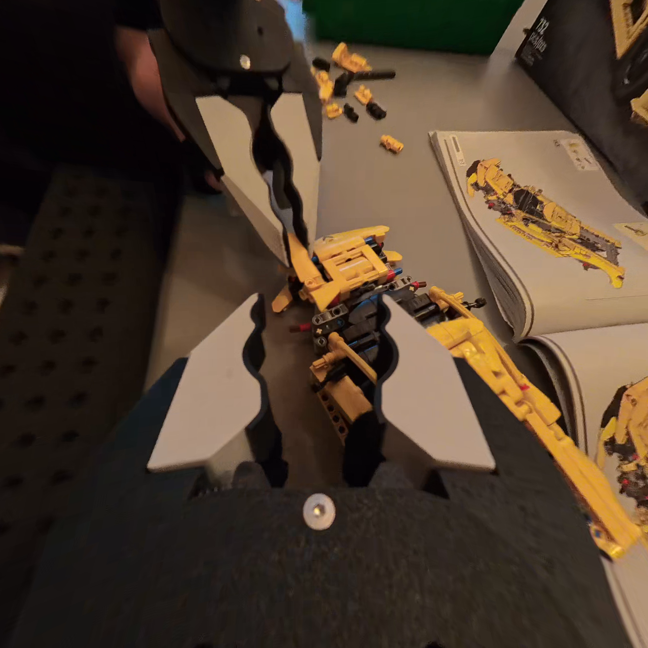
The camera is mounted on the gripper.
Need the farther of the yellow panel @ column 301, row 266 and the dark set box @ column 578, row 70 from the camera.
The dark set box
Depth to the spot at column 213, row 26, please. [inches] A rough figure will do.
~6 inches
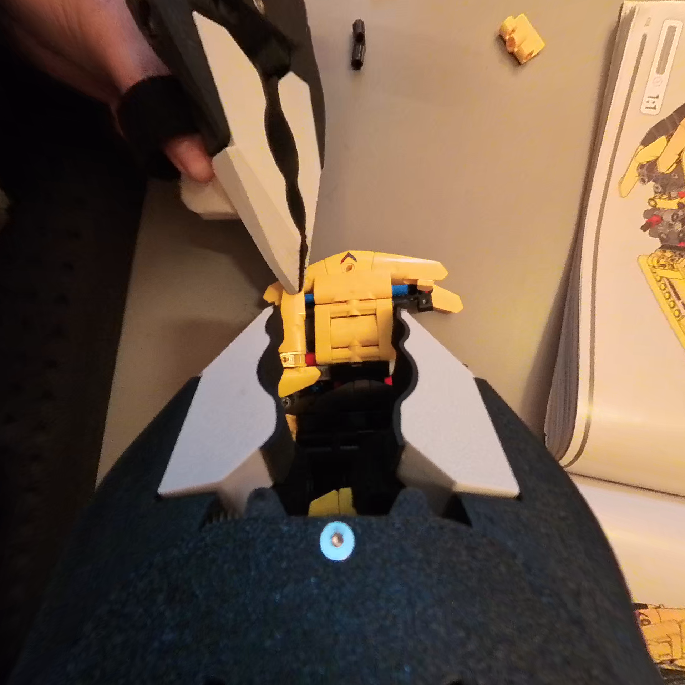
Need the farther of the open instruction booklet @ column 630, row 259 and the spot at column 485, row 405 from the camera.
The open instruction booklet @ column 630, row 259
Depth to the beige table @ column 445, row 185, please. [inches] A rough figure will do.
~7 inches
